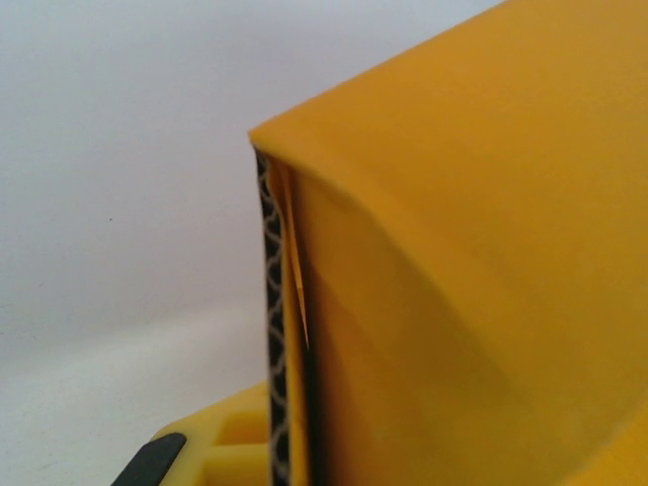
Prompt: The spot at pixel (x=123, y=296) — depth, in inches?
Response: Approx. 8 inches.

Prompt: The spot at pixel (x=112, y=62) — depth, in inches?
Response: Approx. 10 inches.

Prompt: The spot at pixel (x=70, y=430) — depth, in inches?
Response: Approx. 7 inches.

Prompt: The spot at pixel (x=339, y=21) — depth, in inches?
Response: Approx. 13 inches.

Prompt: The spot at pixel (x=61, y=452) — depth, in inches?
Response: Approx. 7 inches.

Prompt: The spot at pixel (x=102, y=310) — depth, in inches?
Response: Approx. 8 inches.

